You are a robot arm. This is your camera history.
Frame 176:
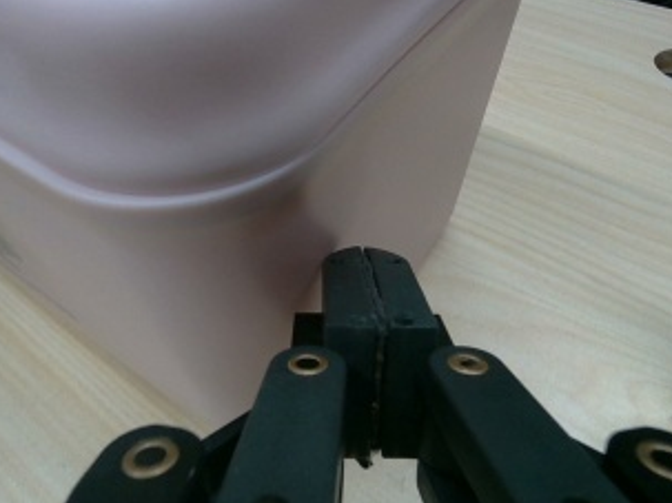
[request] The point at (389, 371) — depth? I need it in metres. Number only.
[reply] 0.078
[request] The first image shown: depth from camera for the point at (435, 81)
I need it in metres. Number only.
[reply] 0.107
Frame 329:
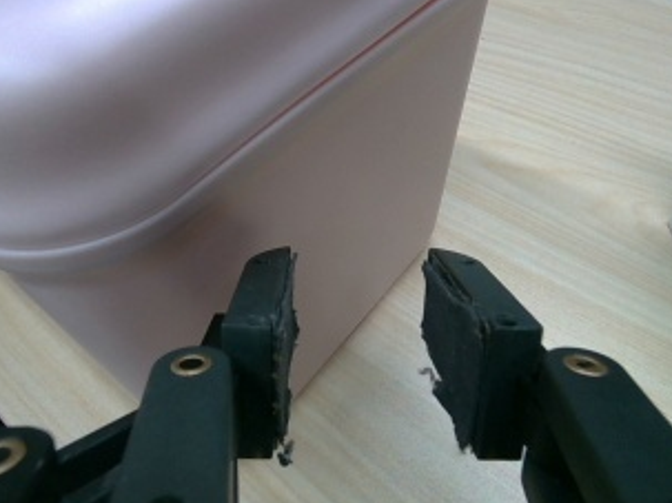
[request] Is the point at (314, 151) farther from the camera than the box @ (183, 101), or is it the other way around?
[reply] point at (314, 151)
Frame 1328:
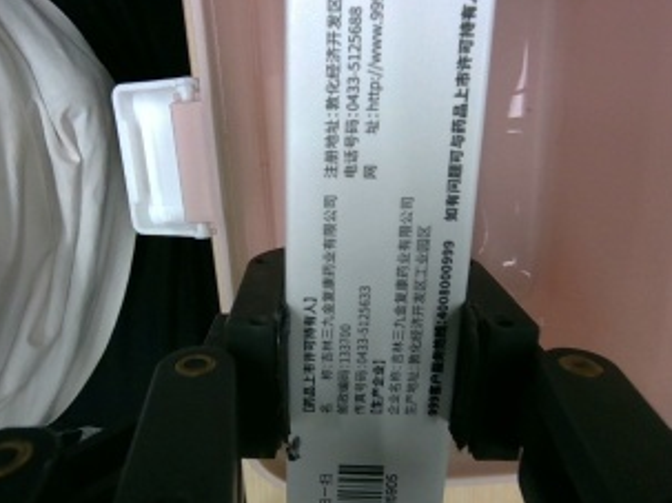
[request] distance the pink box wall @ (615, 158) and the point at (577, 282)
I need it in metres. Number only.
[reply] 0.060
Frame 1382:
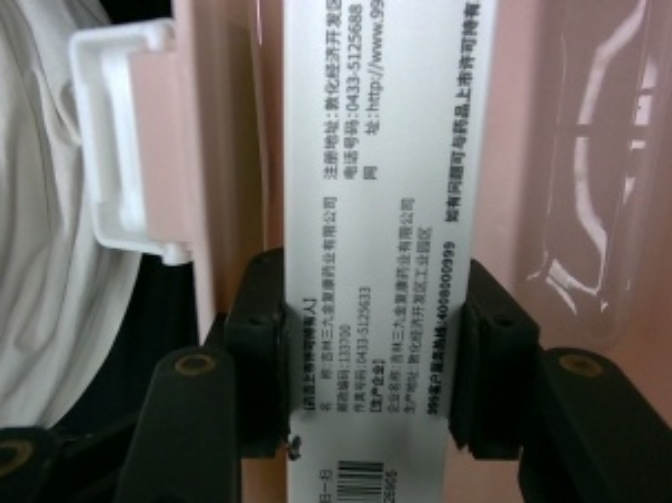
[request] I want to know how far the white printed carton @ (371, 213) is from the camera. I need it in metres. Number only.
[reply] 0.065
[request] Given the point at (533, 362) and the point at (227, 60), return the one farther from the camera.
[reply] point at (227, 60)
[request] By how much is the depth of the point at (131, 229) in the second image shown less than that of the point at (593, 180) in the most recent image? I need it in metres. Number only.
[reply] 0.130
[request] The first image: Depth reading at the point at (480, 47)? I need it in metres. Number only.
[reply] 0.136
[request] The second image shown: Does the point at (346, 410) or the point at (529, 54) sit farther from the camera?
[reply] point at (529, 54)
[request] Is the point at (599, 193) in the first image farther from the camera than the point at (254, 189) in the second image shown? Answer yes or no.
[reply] yes
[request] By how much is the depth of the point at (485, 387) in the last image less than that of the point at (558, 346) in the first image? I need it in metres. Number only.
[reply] 0.124
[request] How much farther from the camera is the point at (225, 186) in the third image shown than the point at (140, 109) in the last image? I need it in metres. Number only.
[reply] 0.052
